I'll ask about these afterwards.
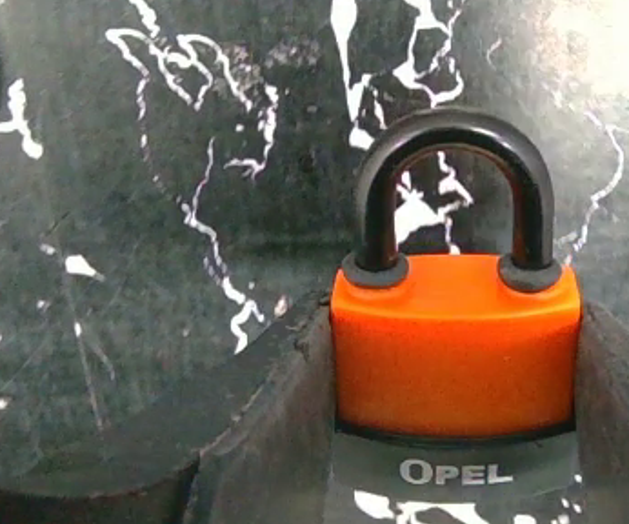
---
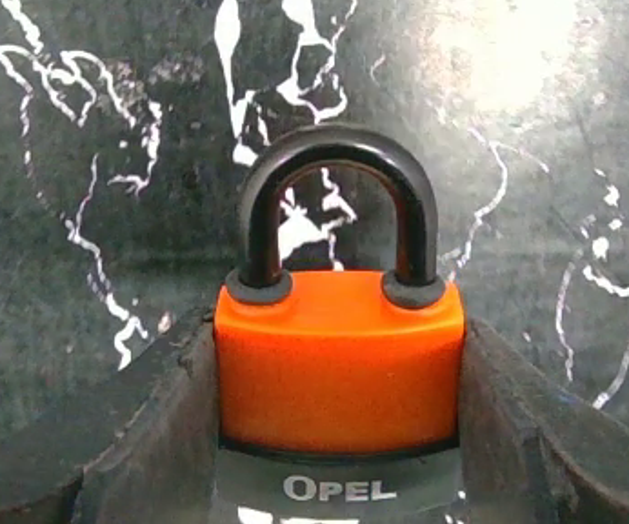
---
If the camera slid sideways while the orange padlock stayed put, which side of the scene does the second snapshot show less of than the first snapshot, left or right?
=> Left.
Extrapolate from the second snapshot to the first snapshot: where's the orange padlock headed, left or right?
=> Right.
